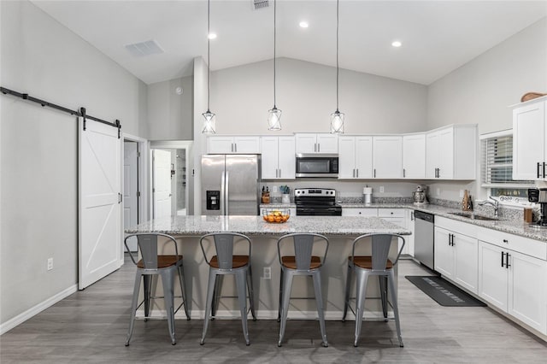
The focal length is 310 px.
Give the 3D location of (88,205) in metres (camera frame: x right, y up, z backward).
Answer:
(-2.44, -0.31, -4.14)

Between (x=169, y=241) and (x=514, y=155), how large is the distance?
3754 mm

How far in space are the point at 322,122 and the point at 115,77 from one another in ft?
12.1

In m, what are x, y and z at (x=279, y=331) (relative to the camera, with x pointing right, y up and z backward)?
(0.05, -1.40, -2.92)

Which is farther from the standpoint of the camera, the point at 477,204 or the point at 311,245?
the point at 477,204

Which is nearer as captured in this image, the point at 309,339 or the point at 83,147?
the point at 309,339

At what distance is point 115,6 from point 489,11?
4.16m

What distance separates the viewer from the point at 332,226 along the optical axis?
123 inches

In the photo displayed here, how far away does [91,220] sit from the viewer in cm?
421

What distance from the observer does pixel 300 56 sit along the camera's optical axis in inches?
238

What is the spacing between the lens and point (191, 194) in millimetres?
6094

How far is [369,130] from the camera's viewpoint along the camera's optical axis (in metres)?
6.15

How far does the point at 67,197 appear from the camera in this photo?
3766mm

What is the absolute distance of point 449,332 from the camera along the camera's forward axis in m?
2.90

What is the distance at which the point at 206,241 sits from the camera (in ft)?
10.6

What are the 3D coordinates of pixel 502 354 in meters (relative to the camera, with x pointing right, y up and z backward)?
(1.86, -1.40, -2.55)

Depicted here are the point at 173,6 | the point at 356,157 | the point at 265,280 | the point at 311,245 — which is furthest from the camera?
the point at 356,157

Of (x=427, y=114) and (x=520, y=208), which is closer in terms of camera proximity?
(x=520, y=208)

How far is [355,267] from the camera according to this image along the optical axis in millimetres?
2766

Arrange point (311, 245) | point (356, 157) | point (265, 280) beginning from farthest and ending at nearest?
point (356, 157)
point (265, 280)
point (311, 245)

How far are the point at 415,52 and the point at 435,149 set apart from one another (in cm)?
158

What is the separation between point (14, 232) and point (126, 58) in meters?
3.04

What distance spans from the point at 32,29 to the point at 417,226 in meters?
5.69
